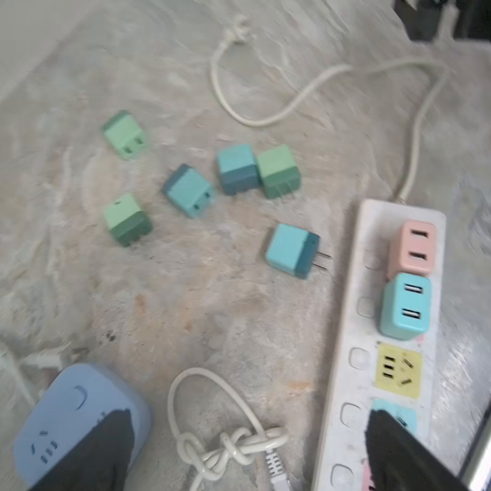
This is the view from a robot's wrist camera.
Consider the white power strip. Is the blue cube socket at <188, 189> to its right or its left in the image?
Left.
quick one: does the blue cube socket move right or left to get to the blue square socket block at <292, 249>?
Right.
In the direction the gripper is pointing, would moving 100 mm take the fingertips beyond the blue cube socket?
No.
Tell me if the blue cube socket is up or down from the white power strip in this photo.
Up.
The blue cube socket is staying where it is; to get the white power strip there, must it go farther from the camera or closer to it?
Farther.
